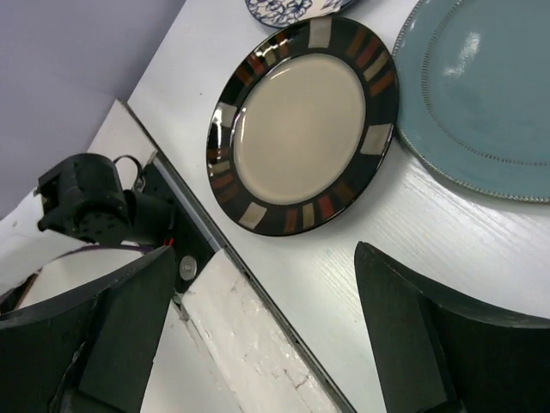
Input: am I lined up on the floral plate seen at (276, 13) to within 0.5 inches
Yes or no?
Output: No.
